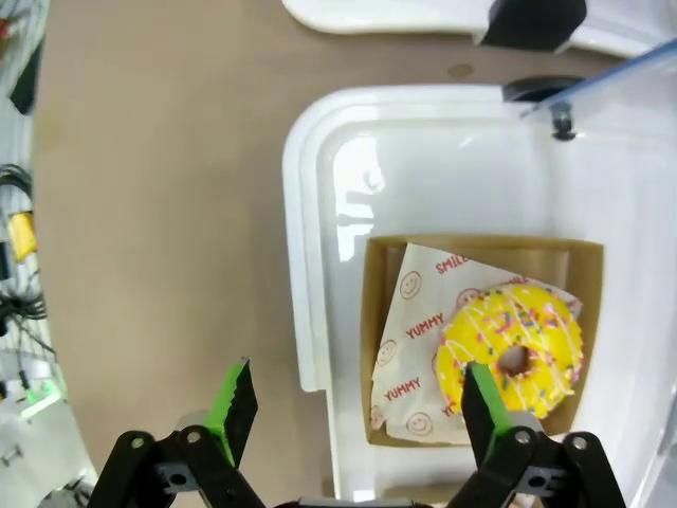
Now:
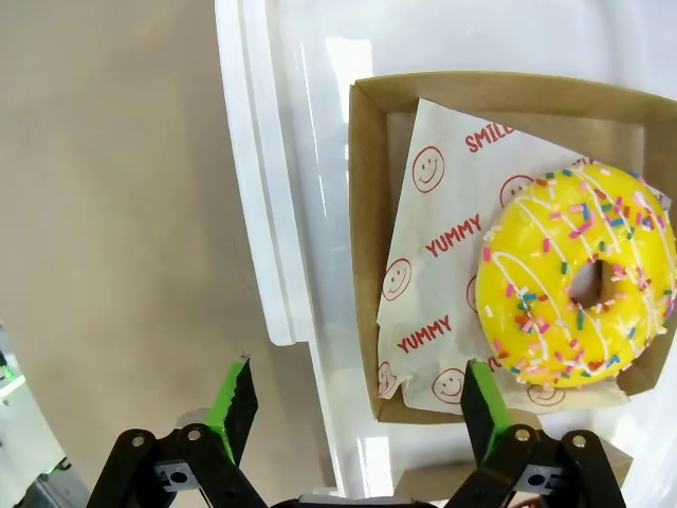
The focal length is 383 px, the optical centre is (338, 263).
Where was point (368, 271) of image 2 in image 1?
[369, 347]
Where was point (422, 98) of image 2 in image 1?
[409, 243]
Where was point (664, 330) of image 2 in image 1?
[572, 392]
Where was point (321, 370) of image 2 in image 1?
[332, 409]
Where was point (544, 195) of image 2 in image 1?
[480, 306]
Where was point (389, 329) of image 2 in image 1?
[379, 384]
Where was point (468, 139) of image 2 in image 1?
[437, 265]
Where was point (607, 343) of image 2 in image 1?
[524, 399]
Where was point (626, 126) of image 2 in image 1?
[554, 252]
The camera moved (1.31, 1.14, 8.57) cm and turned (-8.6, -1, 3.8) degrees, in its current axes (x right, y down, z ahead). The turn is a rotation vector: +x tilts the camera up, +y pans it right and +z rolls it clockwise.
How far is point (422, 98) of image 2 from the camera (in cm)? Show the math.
In image 1: (409, 243)
Lens distortion: too large to triangulate
Depth by eye ≈ 12.5 cm
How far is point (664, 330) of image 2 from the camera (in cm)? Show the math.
In image 1: (572, 392)
Lens distortion: too large to triangulate
Depth by eye ≈ 12.2 cm
